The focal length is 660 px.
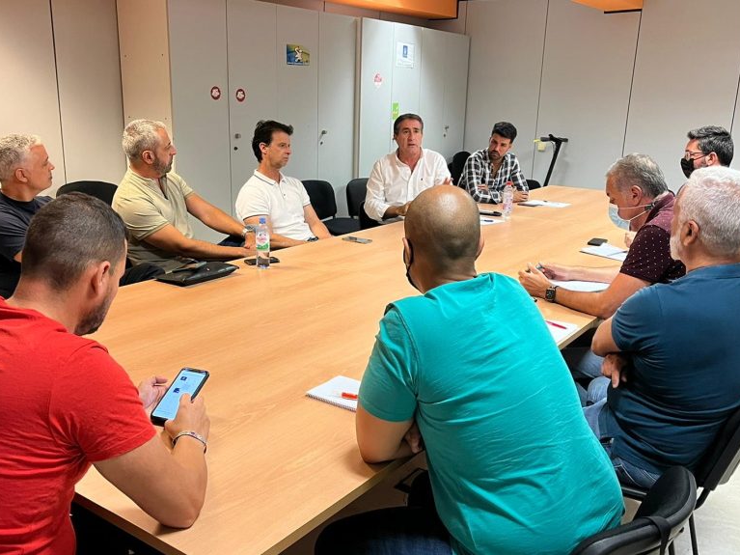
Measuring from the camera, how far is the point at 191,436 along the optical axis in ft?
4.58

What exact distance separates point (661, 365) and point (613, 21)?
624 cm

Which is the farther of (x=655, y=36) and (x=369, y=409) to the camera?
(x=655, y=36)

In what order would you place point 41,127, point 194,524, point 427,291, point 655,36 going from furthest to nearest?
point 655,36 > point 41,127 > point 427,291 > point 194,524

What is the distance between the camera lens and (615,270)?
306 cm

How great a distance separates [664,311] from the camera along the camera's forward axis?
173 centimetres

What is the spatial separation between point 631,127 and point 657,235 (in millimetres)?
5151

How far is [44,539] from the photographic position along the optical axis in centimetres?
114

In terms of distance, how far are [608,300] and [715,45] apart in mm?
5225

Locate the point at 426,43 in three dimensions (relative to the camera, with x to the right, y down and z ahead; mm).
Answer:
(629, -2588, 7326)

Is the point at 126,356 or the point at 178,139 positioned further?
the point at 178,139

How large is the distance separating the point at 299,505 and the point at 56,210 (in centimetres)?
74

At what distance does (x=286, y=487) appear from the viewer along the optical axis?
135 centimetres

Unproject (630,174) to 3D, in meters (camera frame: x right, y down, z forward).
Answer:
(1.10, -0.44, 2.82)

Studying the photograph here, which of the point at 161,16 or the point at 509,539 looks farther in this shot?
the point at 161,16

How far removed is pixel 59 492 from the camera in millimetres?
1131

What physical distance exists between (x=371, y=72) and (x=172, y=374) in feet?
17.5

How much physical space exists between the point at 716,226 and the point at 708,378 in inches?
16.0

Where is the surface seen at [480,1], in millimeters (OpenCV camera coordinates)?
(1300, -3240, 7779)

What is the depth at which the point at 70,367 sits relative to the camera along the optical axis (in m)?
1.07

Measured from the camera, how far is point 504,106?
310 inches

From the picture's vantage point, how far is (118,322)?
225 cm

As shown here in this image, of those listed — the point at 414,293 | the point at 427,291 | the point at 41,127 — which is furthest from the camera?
the point at 41,127
